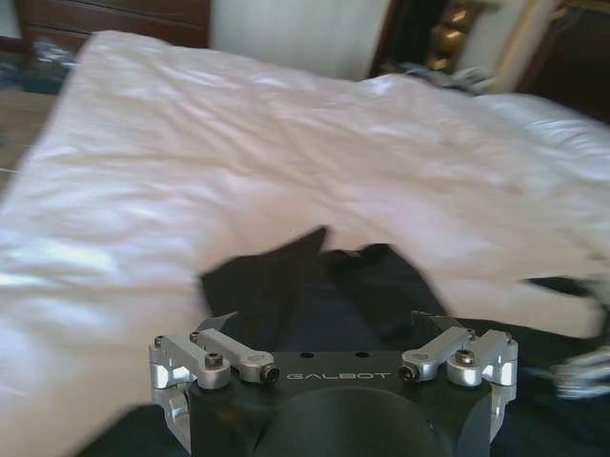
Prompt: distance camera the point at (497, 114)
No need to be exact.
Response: about 148 centimeters

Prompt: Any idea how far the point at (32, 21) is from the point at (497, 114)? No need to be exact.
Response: about 272 centimeters

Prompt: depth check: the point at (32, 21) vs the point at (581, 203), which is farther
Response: the point at (32, 21)

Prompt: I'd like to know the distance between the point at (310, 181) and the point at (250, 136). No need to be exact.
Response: about 21 centimeters

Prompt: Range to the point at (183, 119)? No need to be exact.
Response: about 84 centimeters

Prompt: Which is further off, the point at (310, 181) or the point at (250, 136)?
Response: the point at (250, 136)

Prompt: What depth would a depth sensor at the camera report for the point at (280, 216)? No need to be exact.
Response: about 61 centimeters

